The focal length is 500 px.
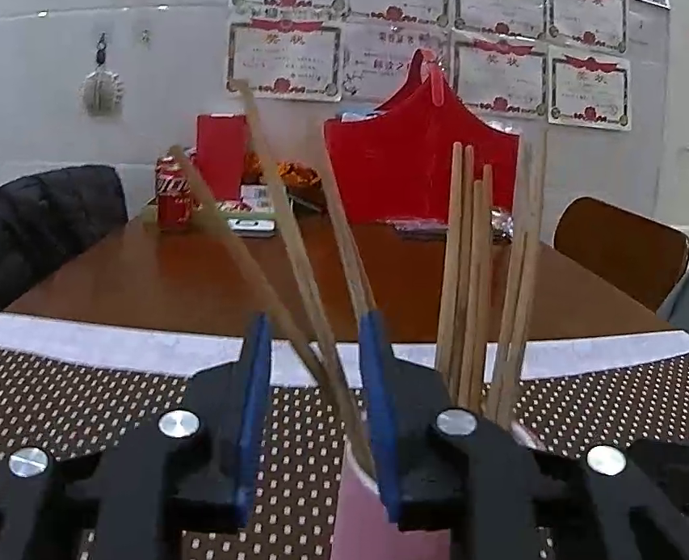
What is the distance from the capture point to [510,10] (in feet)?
3.567

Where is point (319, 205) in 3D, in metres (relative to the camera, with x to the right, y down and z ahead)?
(-0.054, -0.161, 1.078)

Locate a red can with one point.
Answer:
(174, 193)

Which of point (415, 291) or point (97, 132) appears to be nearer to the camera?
point (415, 291)

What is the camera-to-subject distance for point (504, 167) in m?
1.018

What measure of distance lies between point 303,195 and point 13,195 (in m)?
0.602

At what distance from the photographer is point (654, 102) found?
3.969 feet

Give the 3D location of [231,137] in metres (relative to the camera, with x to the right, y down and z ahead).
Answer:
(-0.239, -0.298, 1.005)

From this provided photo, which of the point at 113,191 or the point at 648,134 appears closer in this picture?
the point at 113,191

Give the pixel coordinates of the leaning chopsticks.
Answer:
(299, 262)

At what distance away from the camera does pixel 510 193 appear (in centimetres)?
104.0

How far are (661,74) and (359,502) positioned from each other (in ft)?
5.050

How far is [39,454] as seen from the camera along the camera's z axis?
7.1 cm

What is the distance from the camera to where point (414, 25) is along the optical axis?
42.67 inches

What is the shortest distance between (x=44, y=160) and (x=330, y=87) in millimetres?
767

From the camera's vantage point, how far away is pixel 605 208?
101.5 cm

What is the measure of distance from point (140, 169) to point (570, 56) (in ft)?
3.829

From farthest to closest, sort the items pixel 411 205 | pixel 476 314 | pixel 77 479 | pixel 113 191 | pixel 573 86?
pixel 573 86 → pixel 411 205 → pixel 113 191 → pixel 476 314 → pixel 77 479

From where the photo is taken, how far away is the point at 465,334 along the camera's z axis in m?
0.233

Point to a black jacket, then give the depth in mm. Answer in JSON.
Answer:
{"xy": [32, 221], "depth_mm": 674}
